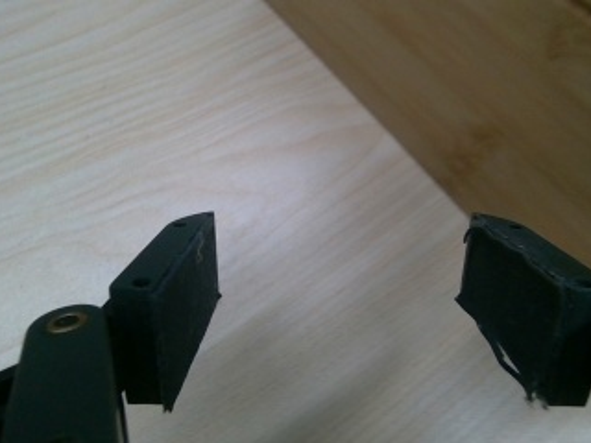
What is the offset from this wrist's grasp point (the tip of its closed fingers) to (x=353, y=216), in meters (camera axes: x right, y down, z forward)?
(0.007, -0.009, 0.029)

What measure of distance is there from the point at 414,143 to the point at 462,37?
0.04 m

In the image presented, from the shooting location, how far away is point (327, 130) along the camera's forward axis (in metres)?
0.16

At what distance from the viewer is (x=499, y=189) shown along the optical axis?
0.12 metres

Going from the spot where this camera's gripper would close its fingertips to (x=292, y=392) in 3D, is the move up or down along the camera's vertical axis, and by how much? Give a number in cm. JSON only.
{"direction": "down", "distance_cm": 4.1}

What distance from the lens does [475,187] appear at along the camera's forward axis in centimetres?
13.2

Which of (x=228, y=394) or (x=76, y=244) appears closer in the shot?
(x=228, y=394)

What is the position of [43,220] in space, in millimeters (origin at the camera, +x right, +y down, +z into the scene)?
(-85, 0, 138)

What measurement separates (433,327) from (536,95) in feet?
0.24

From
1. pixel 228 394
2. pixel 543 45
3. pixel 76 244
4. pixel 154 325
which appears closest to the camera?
pixel 154 325

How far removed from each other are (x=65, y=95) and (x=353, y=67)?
118 mm

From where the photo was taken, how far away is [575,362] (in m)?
0.07

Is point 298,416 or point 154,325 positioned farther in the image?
point 298,416

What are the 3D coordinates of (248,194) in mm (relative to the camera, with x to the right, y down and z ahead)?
(-17, -10, 145)

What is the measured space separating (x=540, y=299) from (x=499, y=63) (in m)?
0.07

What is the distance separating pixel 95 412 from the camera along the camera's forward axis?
48 millimetres

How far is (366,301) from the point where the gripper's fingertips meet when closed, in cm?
2.4

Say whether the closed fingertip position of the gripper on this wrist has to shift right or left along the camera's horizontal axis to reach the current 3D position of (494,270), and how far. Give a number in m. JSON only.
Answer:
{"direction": "right", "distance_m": 0.029}

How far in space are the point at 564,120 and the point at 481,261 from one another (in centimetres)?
4.2

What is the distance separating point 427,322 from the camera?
0.12 metres

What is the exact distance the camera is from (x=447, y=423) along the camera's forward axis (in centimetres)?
11.0

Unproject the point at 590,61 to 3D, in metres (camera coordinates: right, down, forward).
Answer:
(0.064, -0.035, 0.084)

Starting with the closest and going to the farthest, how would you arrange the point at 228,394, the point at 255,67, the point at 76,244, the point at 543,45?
the point at 543,45
the point at 228,394
the point at 76,244
the point at 255,67

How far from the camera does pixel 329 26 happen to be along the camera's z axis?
16.2cm

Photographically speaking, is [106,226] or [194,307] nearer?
[194,307]

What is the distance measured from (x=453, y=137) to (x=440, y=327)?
62 millimetres

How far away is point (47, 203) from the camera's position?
0.14 meters
